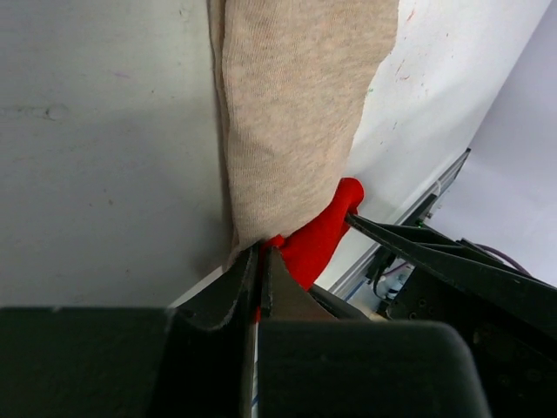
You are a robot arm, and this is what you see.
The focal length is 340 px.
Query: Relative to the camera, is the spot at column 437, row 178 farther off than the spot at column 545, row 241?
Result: No
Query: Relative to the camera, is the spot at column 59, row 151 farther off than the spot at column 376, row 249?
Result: No
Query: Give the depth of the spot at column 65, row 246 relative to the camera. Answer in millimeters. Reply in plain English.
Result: It's 82 mm away.
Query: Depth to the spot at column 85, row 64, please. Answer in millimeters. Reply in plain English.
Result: It's 64 mm away.
